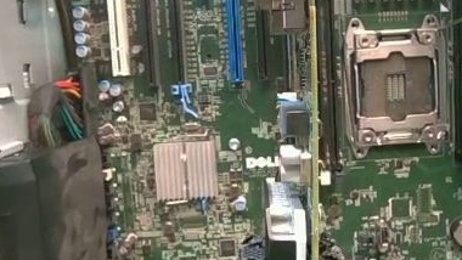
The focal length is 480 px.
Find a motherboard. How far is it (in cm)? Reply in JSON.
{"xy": [203, 86], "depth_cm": 34.9}
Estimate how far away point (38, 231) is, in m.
0.237
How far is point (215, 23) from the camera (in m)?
0.345
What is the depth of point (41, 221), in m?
0.240
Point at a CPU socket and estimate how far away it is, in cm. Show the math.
Position in the image: (395, 66)
Endpoints: (393, 30), (398, 144)
Apparent size = sqrt((398 - 393)^2 + (144 - 30)^2) = 114 px
True size ≈ 8.4 cm
Distance = focal length * true size / apparent size = 480 * 8.4 / 114 = 35.4 cm
